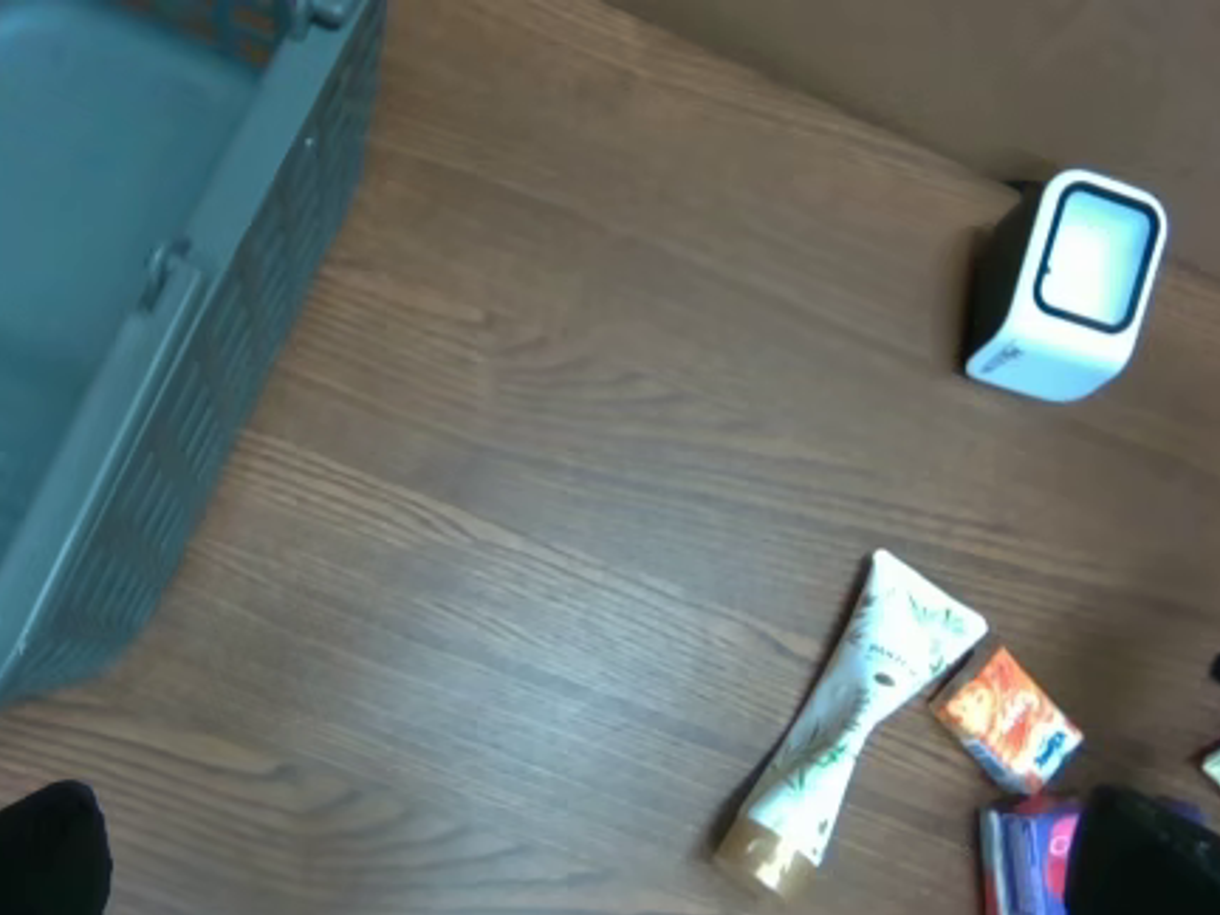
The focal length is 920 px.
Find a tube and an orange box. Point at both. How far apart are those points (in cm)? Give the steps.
Tube: at (916, 631), depth ≈ 52.9 cm
Orange box: at (998, 710), depth ≈ 53.6 cm
Offset in the image plane ≈ 7.0 cm
Depth offset = 53.6 - 52.9 = 0.7 cm
Straight-line distance = √(offset in the image plane² + depth offset²) = √(7.0² + 0.7²) = 7.0 cm
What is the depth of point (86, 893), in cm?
9.3
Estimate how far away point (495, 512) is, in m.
0.53
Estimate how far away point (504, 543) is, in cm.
52.9
